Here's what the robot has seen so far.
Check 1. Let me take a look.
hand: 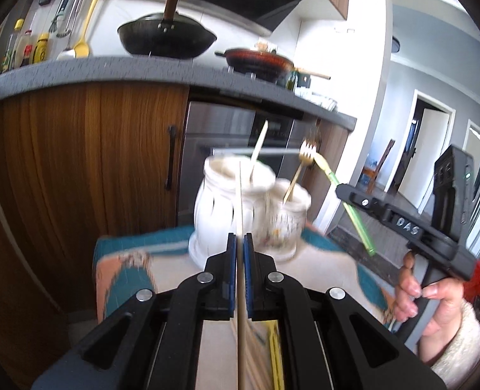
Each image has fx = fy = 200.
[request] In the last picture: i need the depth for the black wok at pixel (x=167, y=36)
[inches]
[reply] 15.2 inches.
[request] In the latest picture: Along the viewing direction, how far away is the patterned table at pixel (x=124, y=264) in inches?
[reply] 9.0 inches.
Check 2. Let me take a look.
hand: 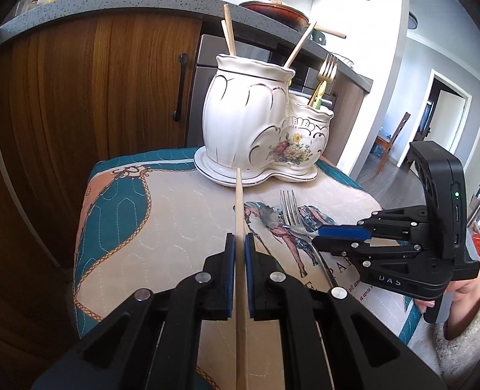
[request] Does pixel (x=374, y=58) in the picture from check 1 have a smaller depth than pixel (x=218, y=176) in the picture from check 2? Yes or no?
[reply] No.
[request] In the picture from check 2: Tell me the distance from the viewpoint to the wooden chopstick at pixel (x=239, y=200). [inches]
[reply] 5.9 inches.
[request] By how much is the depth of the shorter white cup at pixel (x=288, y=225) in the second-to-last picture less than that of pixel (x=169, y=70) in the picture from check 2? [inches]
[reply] 2.2 inches.
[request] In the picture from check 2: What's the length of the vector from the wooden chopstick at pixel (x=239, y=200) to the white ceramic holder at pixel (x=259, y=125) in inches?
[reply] 3.1 inches.
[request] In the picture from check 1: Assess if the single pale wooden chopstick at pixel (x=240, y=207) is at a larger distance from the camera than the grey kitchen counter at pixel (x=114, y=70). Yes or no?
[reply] No.
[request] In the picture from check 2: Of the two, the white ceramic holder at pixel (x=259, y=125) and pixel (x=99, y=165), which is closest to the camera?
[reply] The white ceramic holder at pixel (x=259, y=125).
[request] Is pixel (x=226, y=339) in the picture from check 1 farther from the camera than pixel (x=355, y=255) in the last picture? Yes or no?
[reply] Yes.
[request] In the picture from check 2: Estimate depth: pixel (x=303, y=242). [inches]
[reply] 7.7 inches.
